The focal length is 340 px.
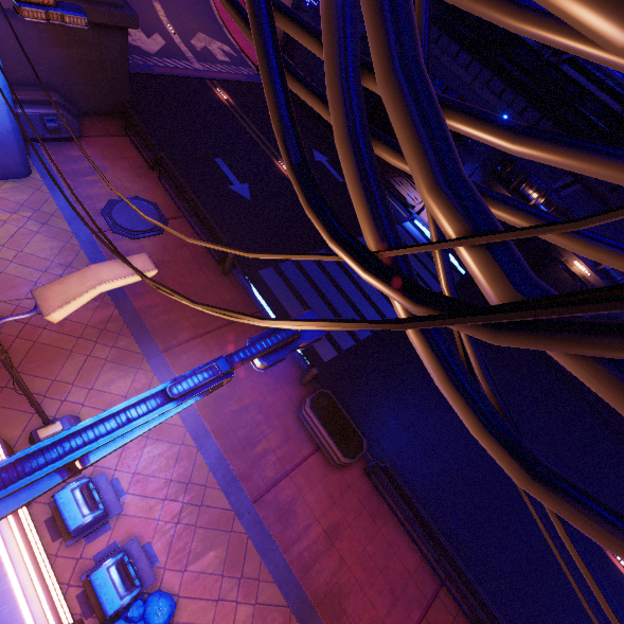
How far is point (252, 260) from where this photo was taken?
13863mm

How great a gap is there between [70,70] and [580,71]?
2240 cm

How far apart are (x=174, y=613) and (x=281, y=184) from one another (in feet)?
55.0

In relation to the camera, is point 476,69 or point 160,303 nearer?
point 160,303

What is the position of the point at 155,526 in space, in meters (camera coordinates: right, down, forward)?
(-3.68, 5.02, 7.70)

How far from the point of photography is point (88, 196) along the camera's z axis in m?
12.1

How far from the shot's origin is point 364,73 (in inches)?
82.6

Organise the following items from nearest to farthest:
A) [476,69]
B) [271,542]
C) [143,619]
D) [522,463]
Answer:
[522,463]
[143,619]
[271,542]
[476,69]

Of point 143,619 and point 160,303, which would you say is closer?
point 143,619

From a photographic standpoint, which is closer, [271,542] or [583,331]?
[583,331]

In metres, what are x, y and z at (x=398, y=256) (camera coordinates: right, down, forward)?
(0.51, -0.32, 2.03)

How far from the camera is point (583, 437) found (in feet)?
52.9

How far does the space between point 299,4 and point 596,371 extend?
28.3m

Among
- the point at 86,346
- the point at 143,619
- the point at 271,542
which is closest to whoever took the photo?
the point at 143,619

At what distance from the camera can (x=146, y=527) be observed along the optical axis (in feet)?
25.0

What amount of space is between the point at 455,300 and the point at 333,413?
9.57 meters

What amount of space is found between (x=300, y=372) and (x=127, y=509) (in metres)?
6.08

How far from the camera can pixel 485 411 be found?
77.4 inches

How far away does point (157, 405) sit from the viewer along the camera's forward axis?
2.05 meters

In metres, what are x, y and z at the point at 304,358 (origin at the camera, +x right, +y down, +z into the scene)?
(-0.28, 1.67, 11.98)

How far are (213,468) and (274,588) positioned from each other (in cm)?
315

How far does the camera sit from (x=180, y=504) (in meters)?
8.12

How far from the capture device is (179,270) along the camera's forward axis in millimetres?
11900
